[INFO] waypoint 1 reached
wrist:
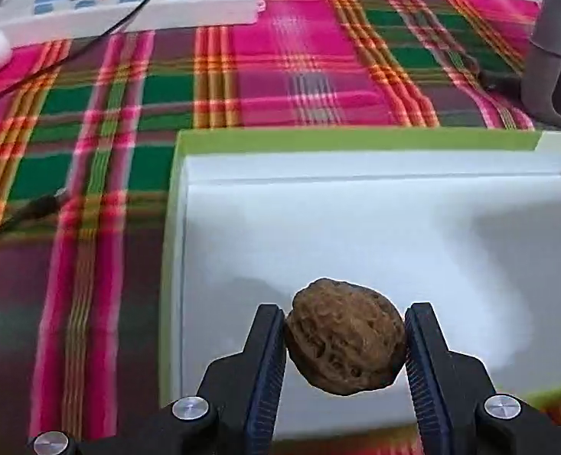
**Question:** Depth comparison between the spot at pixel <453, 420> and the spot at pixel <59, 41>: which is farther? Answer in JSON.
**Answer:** {"value": "spot at pixel <59, 41>"}

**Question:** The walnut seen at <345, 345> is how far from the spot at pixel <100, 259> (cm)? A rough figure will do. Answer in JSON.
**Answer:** {"value_cm": 15}

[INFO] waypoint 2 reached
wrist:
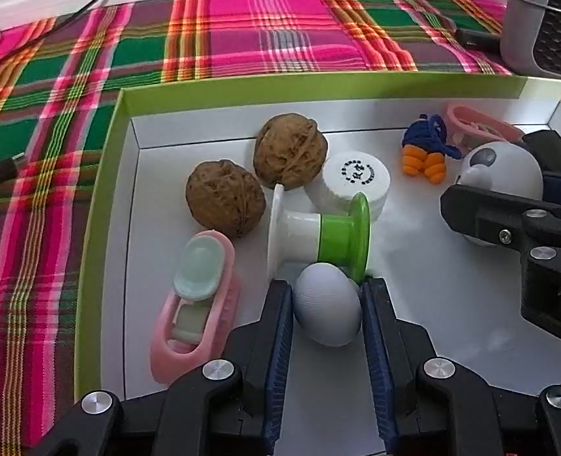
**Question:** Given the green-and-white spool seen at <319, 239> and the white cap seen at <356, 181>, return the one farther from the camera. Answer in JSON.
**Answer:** {"value": "white cap"}

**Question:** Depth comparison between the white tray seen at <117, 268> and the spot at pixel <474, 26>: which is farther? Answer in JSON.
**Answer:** {"value": "spot at pixel <474, 26>"}

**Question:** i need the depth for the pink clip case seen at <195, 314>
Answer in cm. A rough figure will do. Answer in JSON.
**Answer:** {"value_cm": 11}

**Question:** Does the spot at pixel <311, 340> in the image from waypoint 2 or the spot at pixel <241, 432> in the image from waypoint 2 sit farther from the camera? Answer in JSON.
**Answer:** {"value": "spot at pixel <311, 340> in the image from waypoint 2"}

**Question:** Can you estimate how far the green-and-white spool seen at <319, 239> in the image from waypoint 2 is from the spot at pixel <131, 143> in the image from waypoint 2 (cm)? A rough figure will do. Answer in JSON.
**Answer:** {"value_cm": 10}

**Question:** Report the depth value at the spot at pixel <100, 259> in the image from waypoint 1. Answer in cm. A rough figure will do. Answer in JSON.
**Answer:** {"value_cm": 22}

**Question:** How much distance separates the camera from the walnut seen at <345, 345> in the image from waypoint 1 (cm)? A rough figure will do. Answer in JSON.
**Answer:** {"value_cm": 10}

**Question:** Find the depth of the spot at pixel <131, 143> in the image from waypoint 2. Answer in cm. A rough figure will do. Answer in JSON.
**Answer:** {"value_cm": 17}

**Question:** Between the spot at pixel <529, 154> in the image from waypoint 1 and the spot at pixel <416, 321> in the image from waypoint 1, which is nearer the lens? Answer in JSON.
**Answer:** {"value": "spot at pixel <416, 321> in the image from waypoint 1"}

